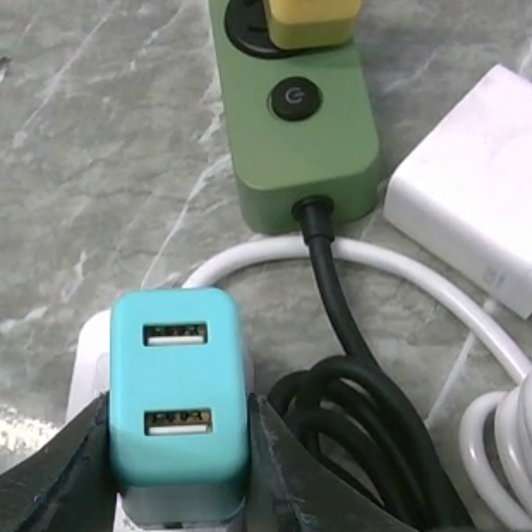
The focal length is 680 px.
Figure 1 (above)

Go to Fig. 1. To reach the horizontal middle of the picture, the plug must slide right.
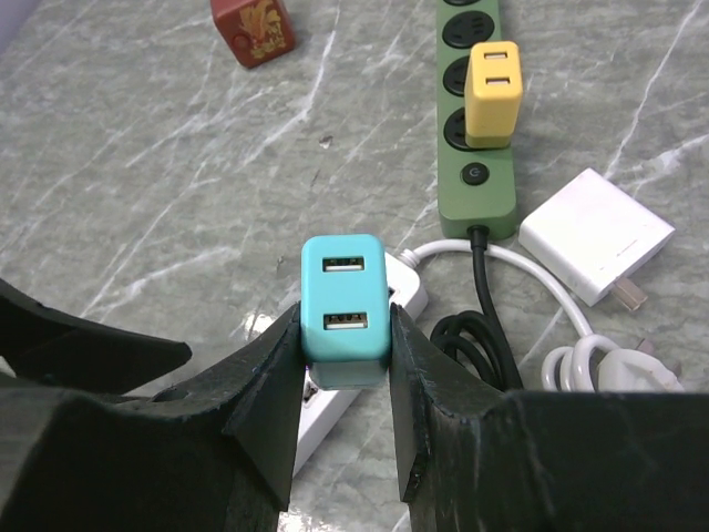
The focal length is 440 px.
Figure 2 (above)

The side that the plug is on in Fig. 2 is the right.
